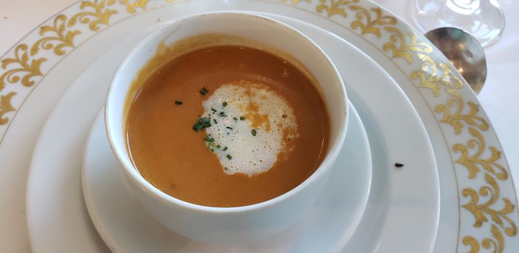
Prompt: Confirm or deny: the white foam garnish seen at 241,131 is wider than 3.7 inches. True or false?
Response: false

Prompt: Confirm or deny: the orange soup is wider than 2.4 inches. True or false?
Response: true

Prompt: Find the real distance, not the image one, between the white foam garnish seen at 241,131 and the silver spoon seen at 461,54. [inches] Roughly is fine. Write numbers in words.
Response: six inches

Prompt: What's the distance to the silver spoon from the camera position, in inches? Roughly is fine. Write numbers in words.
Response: thirteen inches

